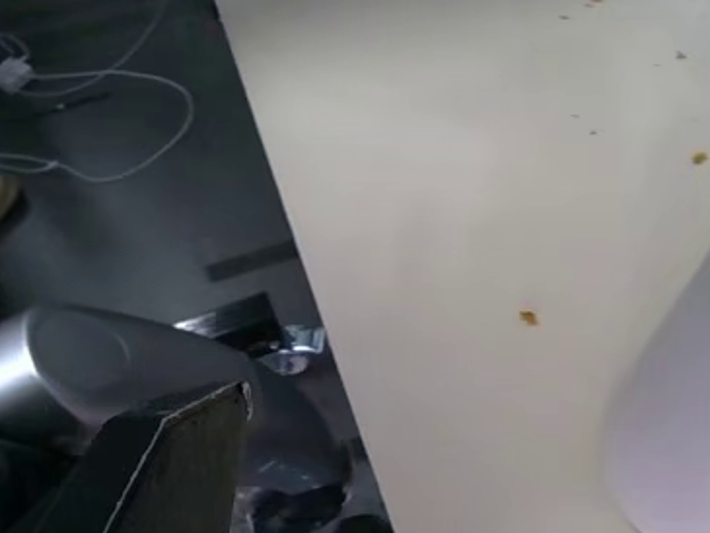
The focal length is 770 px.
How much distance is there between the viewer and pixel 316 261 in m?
0.330

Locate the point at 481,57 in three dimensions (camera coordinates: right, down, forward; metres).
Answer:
(0.065, -0.104, 0.391)

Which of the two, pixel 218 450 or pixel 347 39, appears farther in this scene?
pixel 347 39

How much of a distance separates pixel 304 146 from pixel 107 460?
11.96 inches

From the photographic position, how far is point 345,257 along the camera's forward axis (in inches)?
12.98

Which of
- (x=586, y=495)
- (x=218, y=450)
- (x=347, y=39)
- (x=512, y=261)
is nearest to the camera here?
(x=218, y=450)

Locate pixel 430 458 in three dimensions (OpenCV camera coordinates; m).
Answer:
(0.028, 0.070, 0.274)

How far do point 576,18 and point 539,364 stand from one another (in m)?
0.204

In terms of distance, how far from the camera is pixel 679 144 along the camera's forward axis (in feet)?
1.141

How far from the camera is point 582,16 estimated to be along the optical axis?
1.317 ft

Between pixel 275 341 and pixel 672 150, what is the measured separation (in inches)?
31.68

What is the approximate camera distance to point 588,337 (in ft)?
0.971

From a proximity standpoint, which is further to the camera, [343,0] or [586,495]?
[343,0]

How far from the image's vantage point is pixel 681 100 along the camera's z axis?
0.362 m

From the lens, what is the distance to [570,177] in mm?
343

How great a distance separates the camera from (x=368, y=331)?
1.010 ft

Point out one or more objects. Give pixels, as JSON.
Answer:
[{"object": "tall vase", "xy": [703, 428]}]

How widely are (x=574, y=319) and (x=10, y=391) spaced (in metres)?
0.313
